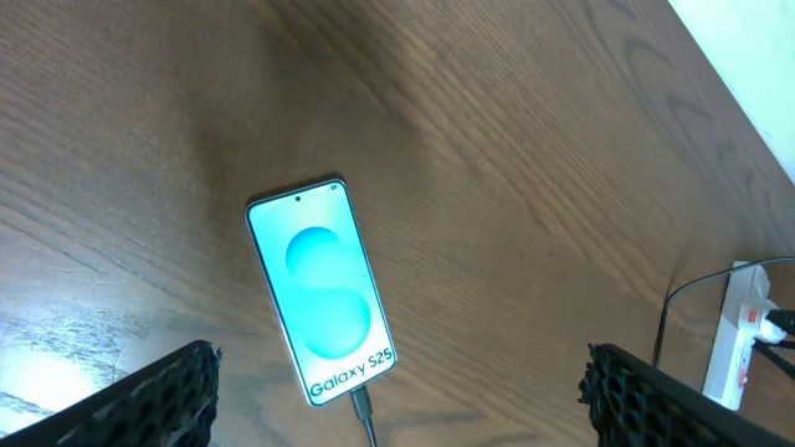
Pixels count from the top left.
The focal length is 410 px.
Along the approach vector, what's the offset from the TCP to the phone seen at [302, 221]?
Answer: around 17.1 centimeters
From the jaws, how far left or right is the phone?
Answer: left 6.5 centimeters
